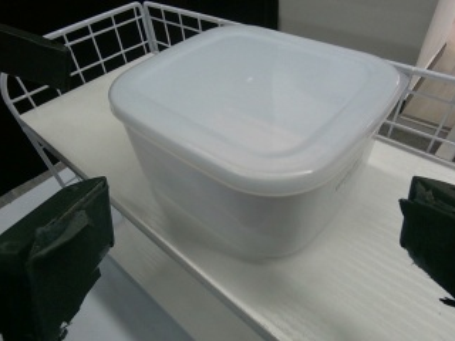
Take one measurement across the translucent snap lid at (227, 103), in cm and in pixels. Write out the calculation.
Real size ≈ 12.6 cm
Opposite edges: (119, 76), (366, 138)
Size in pixels = √((366 − 119)² + (138 − 76)²) = 255 px
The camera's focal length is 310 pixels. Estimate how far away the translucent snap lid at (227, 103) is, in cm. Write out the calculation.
Distance from the camera = focal length × real size ÷ size in pixels = 310 × 12.6 ÷ 255 = 15.3 cm
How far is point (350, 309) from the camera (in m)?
0.14
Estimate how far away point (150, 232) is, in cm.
17.2
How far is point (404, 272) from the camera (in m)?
0.14
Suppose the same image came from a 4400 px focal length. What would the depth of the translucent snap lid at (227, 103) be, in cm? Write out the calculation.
Distance from the camera = focal length × real size ÷ size in pixels = 4400 × 12.6 ÷ 255 = 217.4 cm
